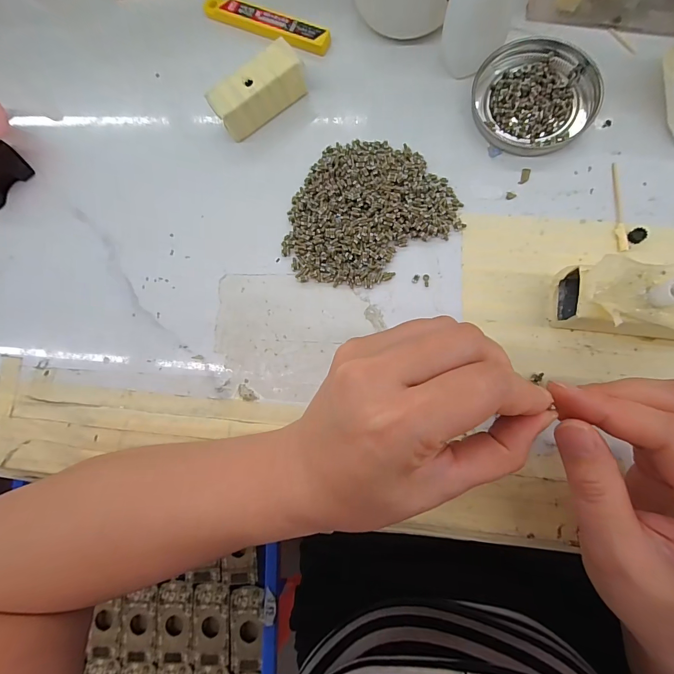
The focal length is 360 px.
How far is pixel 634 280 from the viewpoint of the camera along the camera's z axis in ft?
0.584

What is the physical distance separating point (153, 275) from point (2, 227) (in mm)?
135

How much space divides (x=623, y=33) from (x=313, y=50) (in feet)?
0.698

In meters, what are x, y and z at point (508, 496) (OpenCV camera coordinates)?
(0.100, 0.093, 0.202)

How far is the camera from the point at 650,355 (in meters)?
0.201

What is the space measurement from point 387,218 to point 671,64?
185 millimetres

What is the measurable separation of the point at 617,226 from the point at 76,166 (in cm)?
38.5

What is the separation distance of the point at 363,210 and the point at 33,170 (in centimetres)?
26.1

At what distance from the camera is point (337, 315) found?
0.237 meters

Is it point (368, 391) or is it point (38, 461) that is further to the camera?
point (38, 461)

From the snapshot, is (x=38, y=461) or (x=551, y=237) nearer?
(x=551, y=237)

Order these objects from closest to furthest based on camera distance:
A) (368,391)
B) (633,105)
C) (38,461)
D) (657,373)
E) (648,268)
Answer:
(368,391)
(648,268)
(657,373)
(633,105)
(38,461)

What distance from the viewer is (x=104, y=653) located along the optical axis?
1.643ft

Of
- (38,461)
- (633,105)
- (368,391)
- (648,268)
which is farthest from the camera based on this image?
(38,461)

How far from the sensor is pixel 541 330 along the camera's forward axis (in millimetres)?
213

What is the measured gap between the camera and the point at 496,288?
0.725 ft

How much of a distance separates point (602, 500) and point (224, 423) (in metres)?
0.203

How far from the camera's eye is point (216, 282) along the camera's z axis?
25.3 centimetres

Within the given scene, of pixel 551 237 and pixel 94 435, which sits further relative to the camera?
pixel 94 435

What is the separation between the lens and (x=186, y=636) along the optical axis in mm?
488

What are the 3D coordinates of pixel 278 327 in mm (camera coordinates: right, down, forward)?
(-38, -7, 241)

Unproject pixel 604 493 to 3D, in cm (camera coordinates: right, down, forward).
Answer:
(10.6, 6.2, 13.6)

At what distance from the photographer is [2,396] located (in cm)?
26.7
